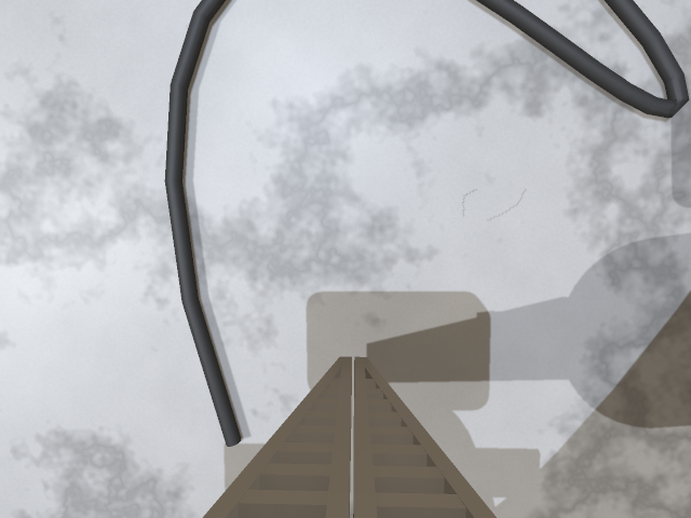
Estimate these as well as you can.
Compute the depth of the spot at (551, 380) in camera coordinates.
Approximately 14.9cm.
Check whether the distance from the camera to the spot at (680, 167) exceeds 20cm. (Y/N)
N
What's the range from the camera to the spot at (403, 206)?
That's 14.4cm.
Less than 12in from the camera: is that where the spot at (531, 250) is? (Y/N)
Y
